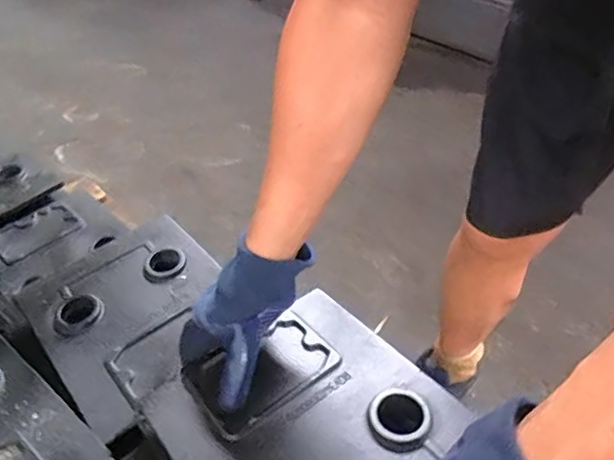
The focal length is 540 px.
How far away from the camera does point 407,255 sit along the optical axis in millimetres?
1174

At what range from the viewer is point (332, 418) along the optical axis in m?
0.451

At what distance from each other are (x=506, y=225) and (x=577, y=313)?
22.81 inches

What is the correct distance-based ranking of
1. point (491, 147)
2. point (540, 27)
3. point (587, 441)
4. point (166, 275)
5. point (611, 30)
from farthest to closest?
1. point (166, 275)
2. point (491, 147)
3. point (540, 27)
4. point (611, 30)
5. point (587, 441)

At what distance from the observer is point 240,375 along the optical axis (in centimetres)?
44.4

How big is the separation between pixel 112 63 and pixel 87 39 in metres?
0.143

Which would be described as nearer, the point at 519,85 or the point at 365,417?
the point at 365,417

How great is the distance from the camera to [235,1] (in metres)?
1.899

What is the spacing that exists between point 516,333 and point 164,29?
4.877ft

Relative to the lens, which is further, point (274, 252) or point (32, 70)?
point (32, 70)

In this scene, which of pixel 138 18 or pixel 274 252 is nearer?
pixel 274 252

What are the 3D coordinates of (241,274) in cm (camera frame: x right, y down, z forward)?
(-5.6, 3.8, 46.1)

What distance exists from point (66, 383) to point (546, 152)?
1.679ft

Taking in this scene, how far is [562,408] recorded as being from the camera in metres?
0.319

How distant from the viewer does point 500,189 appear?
0.540 m

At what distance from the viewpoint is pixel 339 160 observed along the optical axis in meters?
0.415

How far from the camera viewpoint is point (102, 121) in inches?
56.00

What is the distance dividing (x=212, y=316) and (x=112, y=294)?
0.730 feet

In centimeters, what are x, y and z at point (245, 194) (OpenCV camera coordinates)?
(-14.0, -8.1, 123.1)

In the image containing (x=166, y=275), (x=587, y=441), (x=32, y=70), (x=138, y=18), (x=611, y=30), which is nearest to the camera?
(x=587, y=441)

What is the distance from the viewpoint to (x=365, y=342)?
50.6 centimetres

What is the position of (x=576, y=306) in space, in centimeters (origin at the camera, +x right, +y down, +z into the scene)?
(49.9, 14.2, 101.0)

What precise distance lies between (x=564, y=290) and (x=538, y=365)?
0.159m
